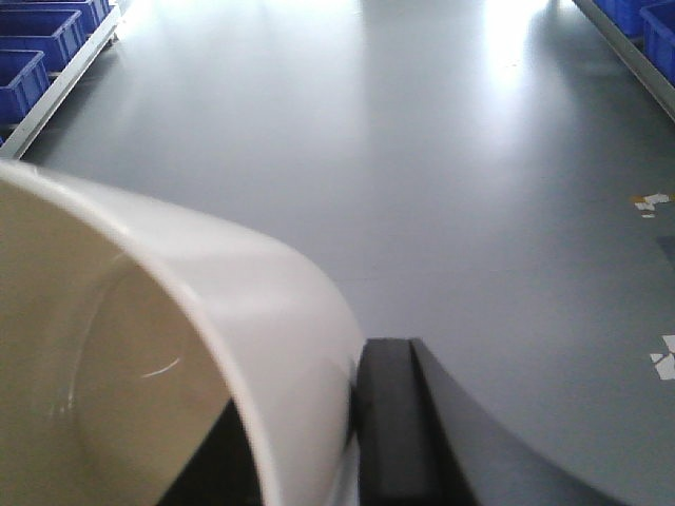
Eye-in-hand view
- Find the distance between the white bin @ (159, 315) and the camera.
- I'd estimate 16.2 centimeters.
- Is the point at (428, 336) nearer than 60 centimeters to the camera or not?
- nope
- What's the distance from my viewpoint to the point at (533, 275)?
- The camera is 135.9 centimeters from the point at (533, 275).
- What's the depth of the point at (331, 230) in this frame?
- Looks like 162.8 centimeters.
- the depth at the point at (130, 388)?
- 16.6 centimeters from the camera.
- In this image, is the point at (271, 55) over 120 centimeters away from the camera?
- yep
